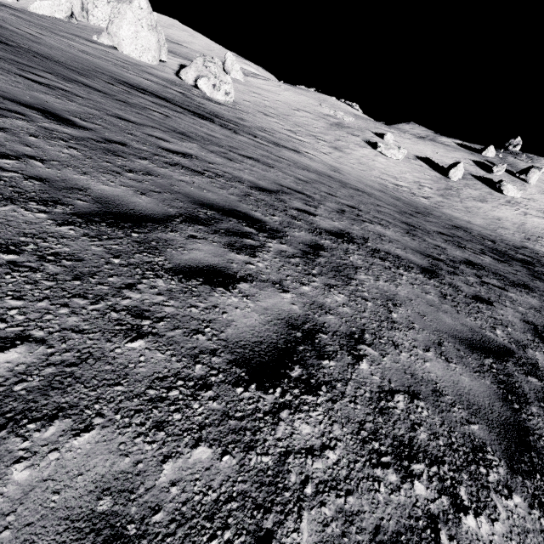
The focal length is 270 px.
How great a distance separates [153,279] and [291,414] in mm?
1447

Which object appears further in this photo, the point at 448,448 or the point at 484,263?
the point at 484,263

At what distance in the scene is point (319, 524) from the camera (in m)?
1.23

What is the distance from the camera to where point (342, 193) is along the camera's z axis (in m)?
11.2

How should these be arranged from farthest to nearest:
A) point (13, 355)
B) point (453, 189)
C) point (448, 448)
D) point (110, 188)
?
point (453, 189) → point (110, 188) → point (448, 448) → point (13, 355)

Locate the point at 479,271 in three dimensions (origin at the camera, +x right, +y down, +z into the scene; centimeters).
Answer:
(623, -1, 816)

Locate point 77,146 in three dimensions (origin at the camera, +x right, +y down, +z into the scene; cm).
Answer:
(-288, -186, 403)

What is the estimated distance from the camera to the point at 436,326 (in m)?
3.58

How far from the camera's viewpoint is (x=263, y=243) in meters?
3.69

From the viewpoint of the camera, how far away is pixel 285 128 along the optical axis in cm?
2723

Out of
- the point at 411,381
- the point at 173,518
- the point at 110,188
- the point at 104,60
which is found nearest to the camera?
the point at 173,518

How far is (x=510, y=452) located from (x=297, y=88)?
2195 inches

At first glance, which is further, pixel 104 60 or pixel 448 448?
pixel 104 60

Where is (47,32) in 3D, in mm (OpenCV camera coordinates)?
(-15330, -16315, 18547)

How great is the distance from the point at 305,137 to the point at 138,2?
59.3ft

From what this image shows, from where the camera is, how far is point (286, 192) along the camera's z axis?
720 cm

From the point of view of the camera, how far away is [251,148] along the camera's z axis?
12188 millimetres

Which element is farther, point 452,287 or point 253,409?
point 452,287

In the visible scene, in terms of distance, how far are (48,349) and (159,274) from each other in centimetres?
96

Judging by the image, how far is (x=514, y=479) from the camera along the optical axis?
6.24 feet

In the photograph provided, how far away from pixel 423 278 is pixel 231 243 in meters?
4.04

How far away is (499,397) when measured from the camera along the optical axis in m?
2.73

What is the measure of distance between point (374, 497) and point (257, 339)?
1.13 metres
